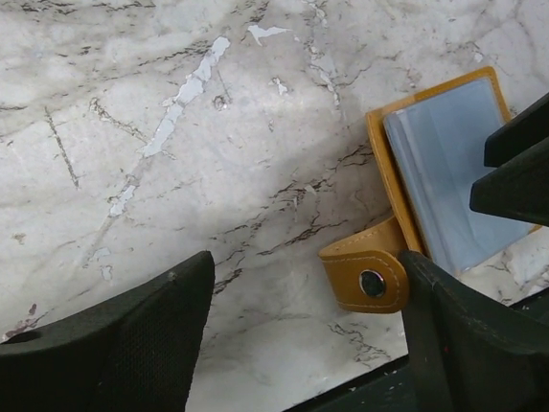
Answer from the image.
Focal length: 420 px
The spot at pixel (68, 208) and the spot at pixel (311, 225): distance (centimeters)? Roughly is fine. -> ~10 centimeters
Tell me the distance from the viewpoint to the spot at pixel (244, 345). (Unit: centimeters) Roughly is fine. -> ~19 centimeters
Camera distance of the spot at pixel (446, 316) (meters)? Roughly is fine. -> ~0.09 meters
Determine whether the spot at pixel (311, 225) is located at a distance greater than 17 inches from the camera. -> nope
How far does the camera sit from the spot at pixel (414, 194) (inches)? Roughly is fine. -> ~8 inches
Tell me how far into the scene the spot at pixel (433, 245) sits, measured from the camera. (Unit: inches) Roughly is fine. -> ~8 inches
